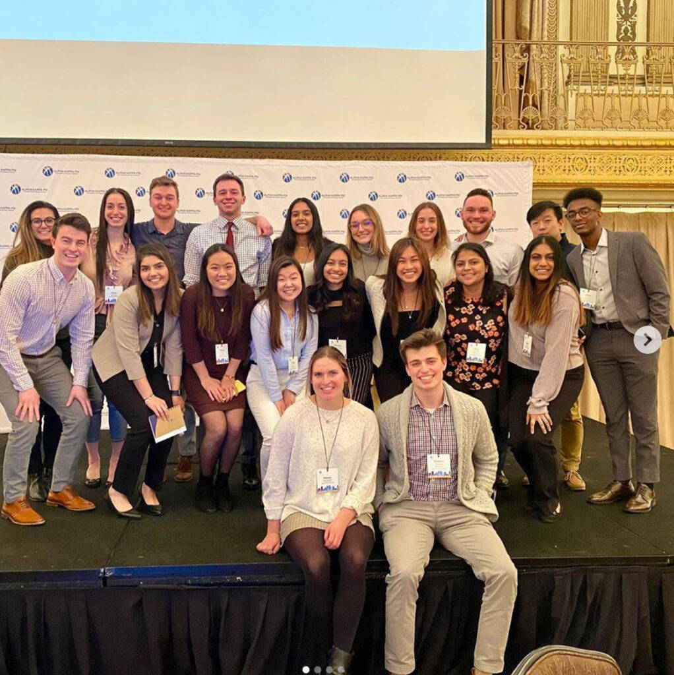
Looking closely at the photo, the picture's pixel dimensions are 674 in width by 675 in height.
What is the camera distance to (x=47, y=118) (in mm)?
4988

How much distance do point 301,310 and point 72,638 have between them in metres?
1.57

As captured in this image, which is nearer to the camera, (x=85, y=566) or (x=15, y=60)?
(x=85, y=566)

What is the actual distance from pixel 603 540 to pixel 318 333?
4.94 ft

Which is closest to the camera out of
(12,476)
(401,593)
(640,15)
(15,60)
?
(401,593)

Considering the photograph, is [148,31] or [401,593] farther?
[148,31]

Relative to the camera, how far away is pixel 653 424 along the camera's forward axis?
2768 mm

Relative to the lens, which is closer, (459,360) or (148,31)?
(459,360)

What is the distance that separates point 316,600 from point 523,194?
14.1 ft

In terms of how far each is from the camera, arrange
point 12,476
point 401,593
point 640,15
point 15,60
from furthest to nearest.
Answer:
point 640,15, point 15,60, point 12,476, point 401,593

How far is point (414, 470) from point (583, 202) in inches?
59.8

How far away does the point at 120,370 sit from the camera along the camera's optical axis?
8.78ft

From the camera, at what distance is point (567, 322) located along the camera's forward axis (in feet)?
8.55

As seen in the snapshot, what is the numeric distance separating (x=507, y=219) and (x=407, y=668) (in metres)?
4.15

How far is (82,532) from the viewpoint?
2520 mm

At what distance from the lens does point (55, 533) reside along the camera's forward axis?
2514 millimetres

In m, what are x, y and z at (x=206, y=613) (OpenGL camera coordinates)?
(-0.48, -1.02, -2.24)

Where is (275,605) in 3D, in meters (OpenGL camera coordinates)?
(-0.23, -0.99, -2.24)

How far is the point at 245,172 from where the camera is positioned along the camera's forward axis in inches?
201

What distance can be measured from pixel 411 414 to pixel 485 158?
3865 millimetres

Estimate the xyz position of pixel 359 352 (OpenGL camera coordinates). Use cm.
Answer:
(11, -8, -293)

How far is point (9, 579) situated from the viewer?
2.17m

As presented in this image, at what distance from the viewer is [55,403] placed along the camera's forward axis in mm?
2689
